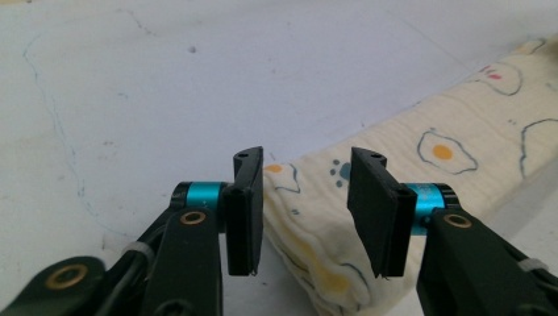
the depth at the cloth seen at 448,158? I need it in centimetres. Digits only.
14.3
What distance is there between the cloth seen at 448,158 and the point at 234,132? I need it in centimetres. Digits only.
11.4
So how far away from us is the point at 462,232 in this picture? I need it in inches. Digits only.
2.5
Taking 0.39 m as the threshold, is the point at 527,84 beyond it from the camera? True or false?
false
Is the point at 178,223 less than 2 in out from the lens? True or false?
false
